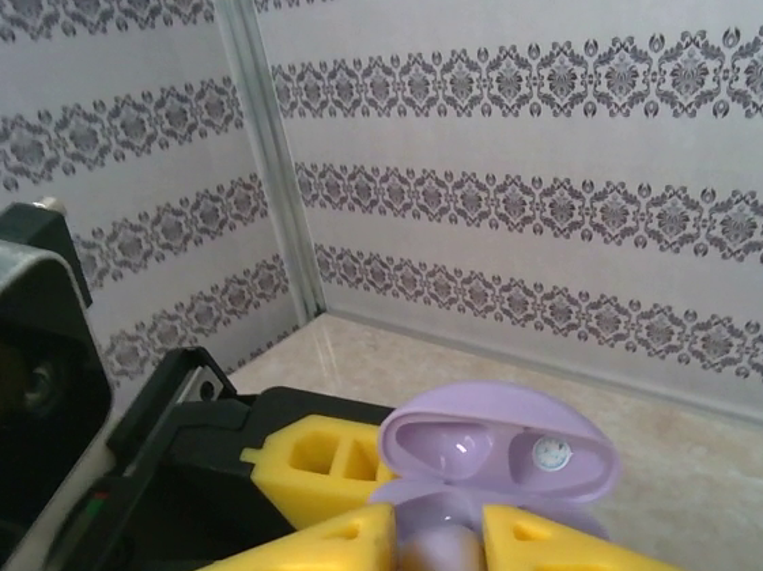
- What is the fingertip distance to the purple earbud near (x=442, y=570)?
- Straight-line range from the fingertips to the purple earbud near (x=442, y=570): 1.1 cm.
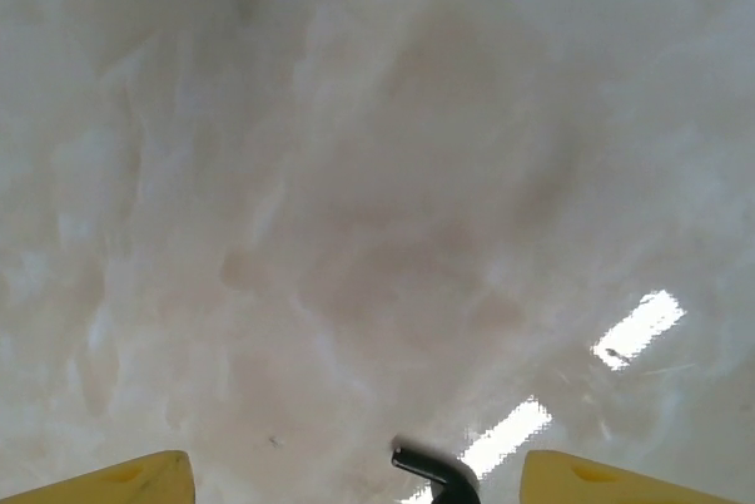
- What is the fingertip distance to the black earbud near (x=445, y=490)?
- Straight-line range from the fingertips to the black earbud near (x=445, y=490): 7.3 cm.
